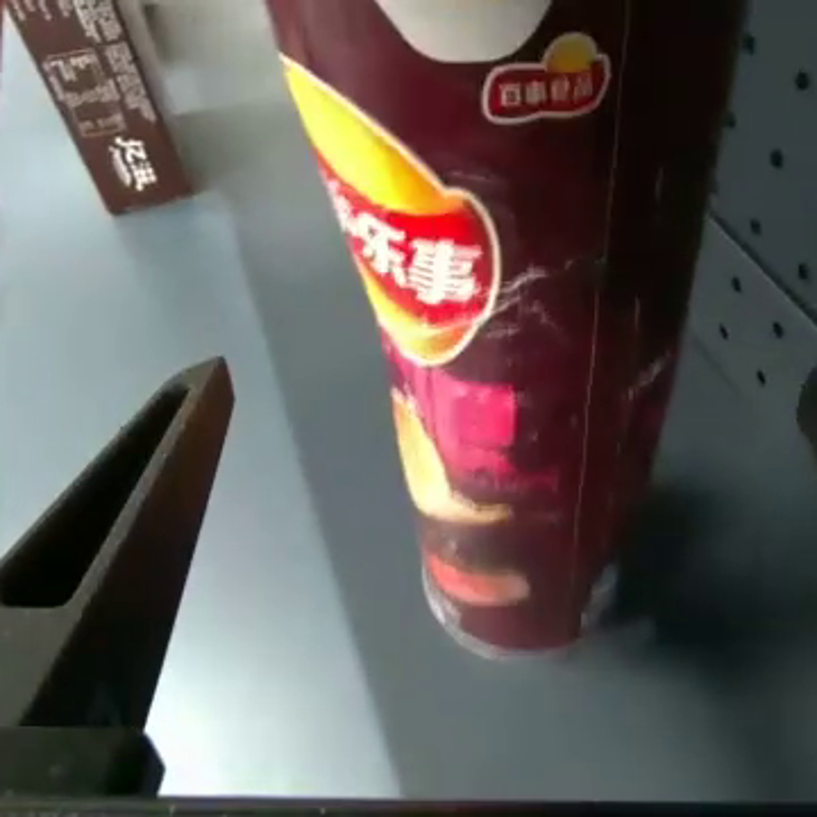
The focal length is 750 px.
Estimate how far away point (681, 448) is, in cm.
29.2
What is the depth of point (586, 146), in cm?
9.5
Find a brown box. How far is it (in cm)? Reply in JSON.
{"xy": [91, 37], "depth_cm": 32.2}
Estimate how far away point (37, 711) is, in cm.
6.7
